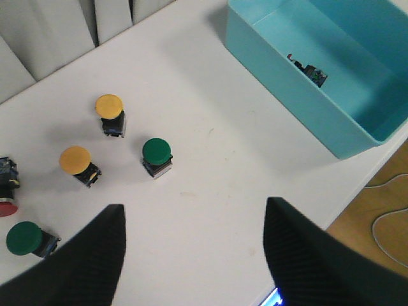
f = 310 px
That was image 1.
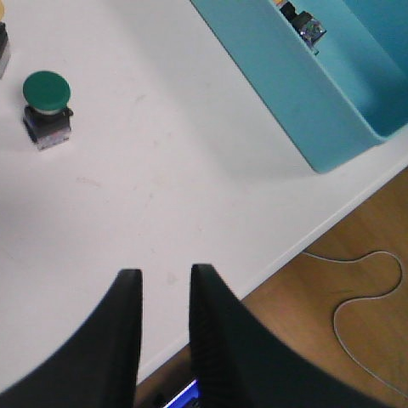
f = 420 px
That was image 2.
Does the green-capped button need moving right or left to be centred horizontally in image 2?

Right.

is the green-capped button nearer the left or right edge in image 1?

Left.

